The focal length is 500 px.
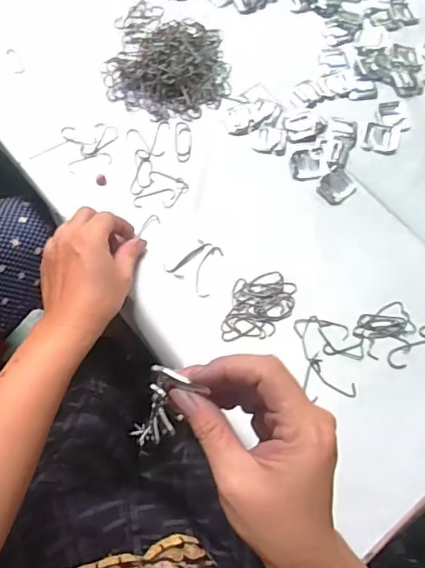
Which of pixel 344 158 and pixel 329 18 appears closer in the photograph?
pixel 344 158

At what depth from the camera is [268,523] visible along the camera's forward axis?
0.25m

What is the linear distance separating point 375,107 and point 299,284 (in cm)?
22.6

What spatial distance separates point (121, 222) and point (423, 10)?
1.495ft

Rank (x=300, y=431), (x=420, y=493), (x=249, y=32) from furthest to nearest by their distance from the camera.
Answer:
(x=249, y=32)
(x=420, y=493)
(x=300, y=431)

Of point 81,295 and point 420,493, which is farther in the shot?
point 420,493

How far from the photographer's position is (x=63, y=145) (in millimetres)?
498

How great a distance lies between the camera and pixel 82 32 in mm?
556

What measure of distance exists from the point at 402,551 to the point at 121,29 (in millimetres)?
680

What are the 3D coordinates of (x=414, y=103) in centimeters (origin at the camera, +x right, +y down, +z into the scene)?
(21.2, -19.2, 56.9)

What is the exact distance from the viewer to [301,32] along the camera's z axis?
0.59m

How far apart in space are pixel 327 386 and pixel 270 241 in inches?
5.60

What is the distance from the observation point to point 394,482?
0.42 m

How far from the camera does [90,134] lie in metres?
0.51

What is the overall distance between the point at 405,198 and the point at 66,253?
1.129ft

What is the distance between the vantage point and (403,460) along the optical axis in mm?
432

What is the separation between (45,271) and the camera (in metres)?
0.40

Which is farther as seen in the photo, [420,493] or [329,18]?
[329,18]

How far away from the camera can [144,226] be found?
474 mm

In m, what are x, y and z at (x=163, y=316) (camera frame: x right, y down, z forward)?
(-0.046, 0.029, 0.448)

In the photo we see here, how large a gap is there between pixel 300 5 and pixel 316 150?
0.21 metres

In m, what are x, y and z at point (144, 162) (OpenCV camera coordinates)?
(-0.071, -0.122, 0.501)

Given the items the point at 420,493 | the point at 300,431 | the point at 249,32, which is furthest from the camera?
the point at 249,32
